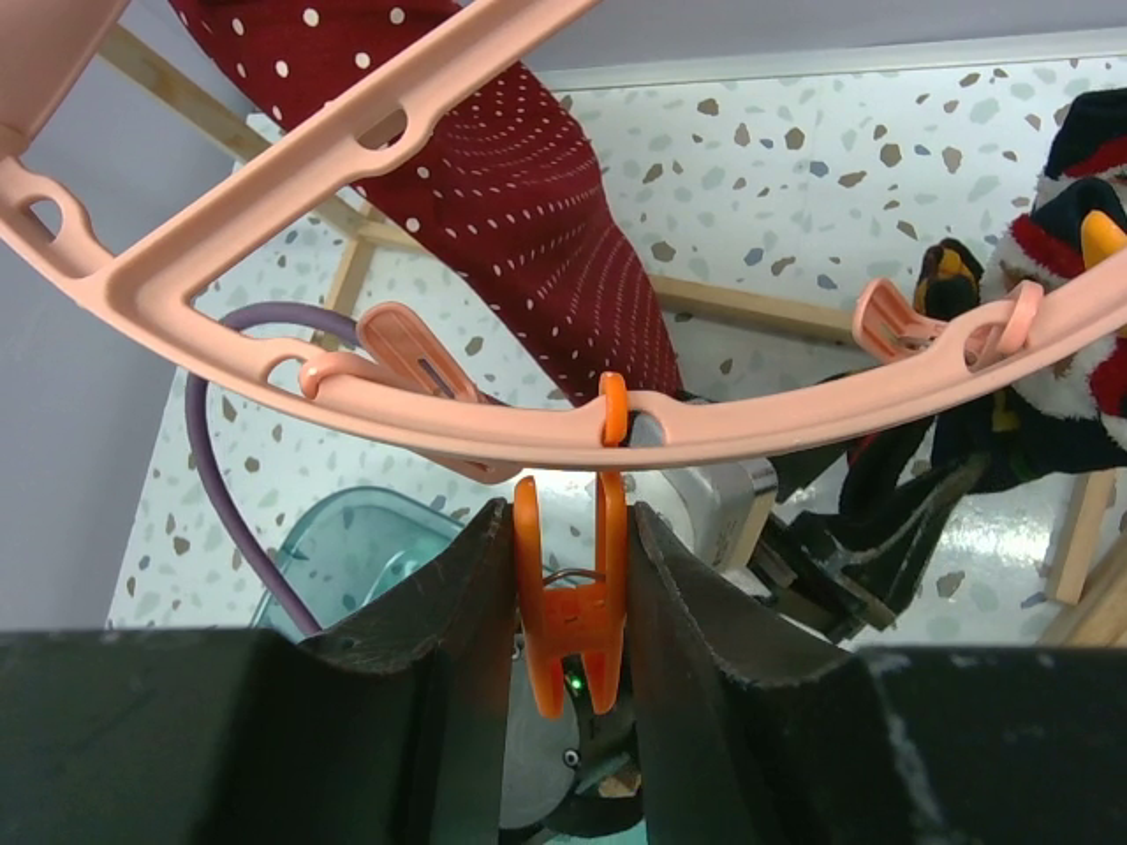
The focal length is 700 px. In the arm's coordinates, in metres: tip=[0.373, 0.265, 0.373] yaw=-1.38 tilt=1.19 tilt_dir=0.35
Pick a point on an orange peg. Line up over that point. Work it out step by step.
Orange peg: at (567, 608)
Spot straight below the gripper: (571, 516)
Error right in the picture ≈ 0.003 m
Error up in the picture ≈ -0.020 m
Picture right, in the arm's axes = (cos(yaw), sin(yaw)) = (cos(-1.38), sin(-1.38)) = (0.190, -0.982)
Picture up, in the arm's axes = (-sin(yaw), cos(yaw)) = (0.982, 0.190)
Move = error right * picture right + error up * picture up = 0.003 * (0.190, -0.982) + (-0.020) * (0.982, 0.190) = (-0.019, -0.007) m
Goal = tip + move = (0.373, 0.265) + (-0.019, -0.007) = (0.354, 0.258) m
Distance to move = sqrt((-0.019)^2 + (-0.007)^2) = 0.02025 m
Already lined up (within 0.02 m)? 0.02025 >= 0.02, so no
